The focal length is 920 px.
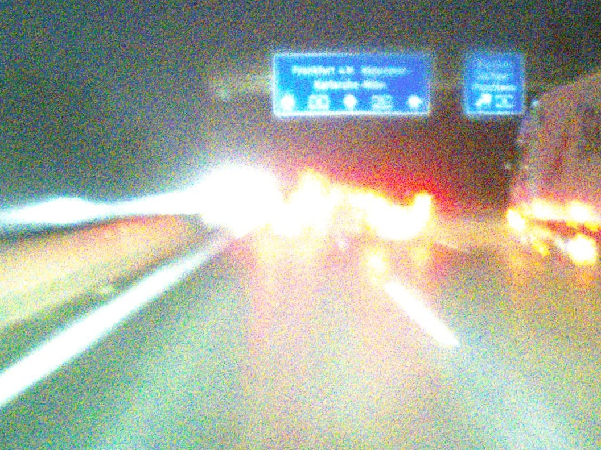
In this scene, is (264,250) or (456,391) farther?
(264,250)

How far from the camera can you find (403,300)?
13543 mm

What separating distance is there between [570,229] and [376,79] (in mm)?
34263

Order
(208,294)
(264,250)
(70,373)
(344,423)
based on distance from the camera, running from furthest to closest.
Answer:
1. (264,250)
2. (208,294)
3. (70,373)
4. (344,423)

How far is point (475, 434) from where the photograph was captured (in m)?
6.05

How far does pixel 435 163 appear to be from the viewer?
179 feet

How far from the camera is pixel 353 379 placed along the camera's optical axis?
768cm

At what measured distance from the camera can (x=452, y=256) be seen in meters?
54.7

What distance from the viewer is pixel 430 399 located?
22.8 feet

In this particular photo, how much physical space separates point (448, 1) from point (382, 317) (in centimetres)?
4444

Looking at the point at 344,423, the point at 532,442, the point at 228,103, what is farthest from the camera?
the point at 228,103

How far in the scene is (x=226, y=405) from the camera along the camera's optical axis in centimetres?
673

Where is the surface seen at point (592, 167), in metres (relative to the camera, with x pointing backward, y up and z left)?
(-19.13, 1.16, -6.11)

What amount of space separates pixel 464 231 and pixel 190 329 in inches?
1796

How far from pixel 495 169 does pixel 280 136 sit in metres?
12.8

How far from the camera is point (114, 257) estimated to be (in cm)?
1718

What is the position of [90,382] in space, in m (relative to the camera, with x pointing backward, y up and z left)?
(-7.50, -1.21, 1.70)

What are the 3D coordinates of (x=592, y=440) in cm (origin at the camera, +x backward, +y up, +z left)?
(-588, -131, -186)

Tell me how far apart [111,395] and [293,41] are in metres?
47.8

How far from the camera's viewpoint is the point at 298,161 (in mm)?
53992

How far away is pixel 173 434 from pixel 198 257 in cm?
1690

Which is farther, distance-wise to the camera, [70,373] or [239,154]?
[239,154]

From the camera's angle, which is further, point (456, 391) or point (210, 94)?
point (210, 94)
